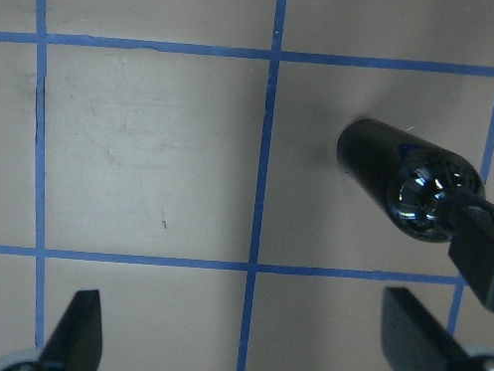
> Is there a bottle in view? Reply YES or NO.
YES
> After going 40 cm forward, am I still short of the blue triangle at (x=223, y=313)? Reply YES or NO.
no blue triangle in view
